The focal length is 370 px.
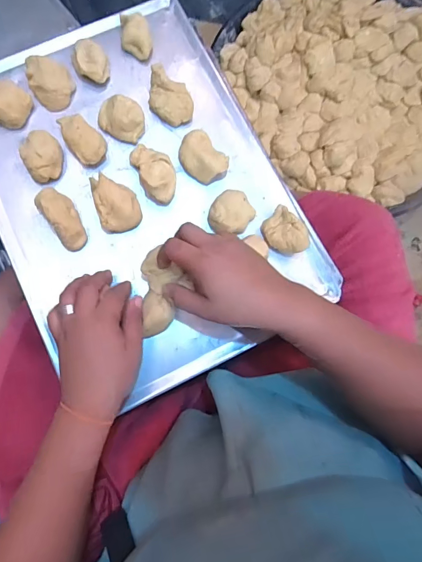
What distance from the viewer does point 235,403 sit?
40.9 centimetres

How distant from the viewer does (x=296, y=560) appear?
23.1 cm

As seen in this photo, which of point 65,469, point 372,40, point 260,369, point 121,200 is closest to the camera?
point 65,469

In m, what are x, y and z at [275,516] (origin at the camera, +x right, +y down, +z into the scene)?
(0.041, 0.156, 0.267)

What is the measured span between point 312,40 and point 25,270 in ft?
2.453

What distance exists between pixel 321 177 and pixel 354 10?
1.177ft

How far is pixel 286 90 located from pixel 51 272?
626 millimetres

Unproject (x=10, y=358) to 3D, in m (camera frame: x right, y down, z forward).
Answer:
(-0.243, 0.093, 0.434)

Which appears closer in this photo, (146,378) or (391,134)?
(146,378)

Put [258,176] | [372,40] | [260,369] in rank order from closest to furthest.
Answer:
[258,176] → [260,369] → [372,40]

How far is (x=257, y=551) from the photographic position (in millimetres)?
238

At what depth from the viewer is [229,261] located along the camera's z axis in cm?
35.4

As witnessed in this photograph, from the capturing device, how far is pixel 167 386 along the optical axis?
0.420 meters

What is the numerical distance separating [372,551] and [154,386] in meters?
0.240

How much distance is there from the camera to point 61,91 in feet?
1.381

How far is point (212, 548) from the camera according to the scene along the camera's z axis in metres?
0.245

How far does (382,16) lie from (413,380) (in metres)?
0.785

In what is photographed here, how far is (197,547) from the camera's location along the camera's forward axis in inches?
9.77

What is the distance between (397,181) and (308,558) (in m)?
0.719

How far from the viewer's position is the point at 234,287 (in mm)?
341

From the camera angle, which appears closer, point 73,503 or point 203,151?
point 73,503

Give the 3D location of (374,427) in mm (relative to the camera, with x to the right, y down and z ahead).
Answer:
(157, 141, 397)
